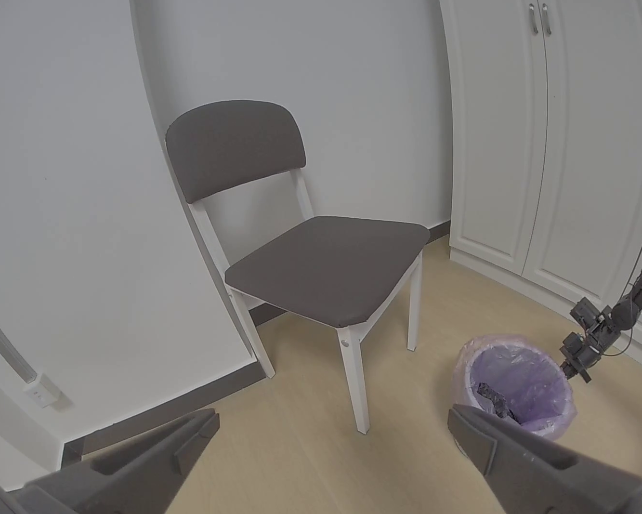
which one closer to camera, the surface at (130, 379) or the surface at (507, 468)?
the surface at (507, 468)
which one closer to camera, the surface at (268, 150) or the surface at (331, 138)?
the surface at (268, 150)
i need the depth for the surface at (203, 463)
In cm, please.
51.8 cm
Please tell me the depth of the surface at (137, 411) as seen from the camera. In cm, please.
57.7 cm
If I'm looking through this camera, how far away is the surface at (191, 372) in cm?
63.9 cm
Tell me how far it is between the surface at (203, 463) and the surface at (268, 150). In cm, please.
87.5 cm
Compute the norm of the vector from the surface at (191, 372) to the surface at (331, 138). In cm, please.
94.5 cm
